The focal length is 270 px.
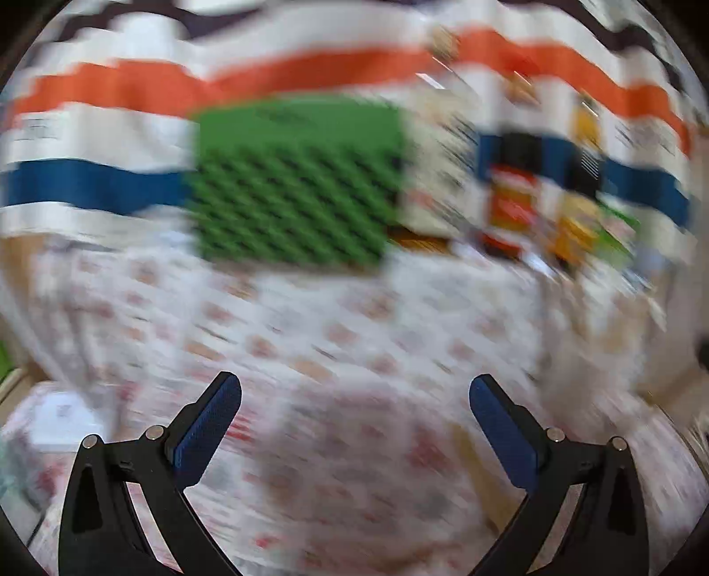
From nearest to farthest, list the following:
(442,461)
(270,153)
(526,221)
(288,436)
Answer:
1. (270,153)
2. (442,461)
3. (288,436)
4. (526,221)

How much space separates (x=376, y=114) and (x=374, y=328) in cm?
19.1

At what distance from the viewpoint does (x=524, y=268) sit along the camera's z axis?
0.835 ft

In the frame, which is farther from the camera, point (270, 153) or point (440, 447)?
point (440, 447)

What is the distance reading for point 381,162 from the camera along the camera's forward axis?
0.18 metres

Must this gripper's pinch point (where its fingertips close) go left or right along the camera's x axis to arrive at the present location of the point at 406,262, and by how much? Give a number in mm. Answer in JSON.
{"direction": "right", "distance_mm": 48}

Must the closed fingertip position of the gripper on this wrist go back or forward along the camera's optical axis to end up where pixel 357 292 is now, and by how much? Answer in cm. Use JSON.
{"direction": "forward", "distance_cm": 11.8}

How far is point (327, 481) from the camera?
0.18 m

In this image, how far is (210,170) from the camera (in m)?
0.18

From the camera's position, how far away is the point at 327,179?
186 millimetres

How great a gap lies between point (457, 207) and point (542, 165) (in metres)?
0.13

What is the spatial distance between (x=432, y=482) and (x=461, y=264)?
0.653 feet

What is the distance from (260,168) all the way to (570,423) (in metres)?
0.41

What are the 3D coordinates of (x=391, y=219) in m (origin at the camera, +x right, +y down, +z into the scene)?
(0.029, -0.058, 0.199)

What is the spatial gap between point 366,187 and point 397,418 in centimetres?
21.3

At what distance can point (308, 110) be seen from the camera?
16.1 centimetres

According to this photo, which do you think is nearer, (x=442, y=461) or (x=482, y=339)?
(x=442, y=461)

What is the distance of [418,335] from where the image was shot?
27.0 cm

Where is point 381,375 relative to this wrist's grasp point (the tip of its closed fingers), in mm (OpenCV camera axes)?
(32, 53, 161)

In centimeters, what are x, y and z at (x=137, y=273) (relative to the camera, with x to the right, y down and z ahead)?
(-24.7, -2.6, 24.1)

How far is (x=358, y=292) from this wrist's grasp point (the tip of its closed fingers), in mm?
123

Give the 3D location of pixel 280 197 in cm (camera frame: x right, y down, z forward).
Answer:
(-5.5, -7.4, 19.2)

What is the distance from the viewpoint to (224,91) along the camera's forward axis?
0.21 metres

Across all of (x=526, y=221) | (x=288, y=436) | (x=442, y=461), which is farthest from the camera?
(x=526, y=221)

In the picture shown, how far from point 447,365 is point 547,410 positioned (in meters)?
0.15

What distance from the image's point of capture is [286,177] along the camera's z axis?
18.4 centimetres

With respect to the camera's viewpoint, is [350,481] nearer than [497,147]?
Yes
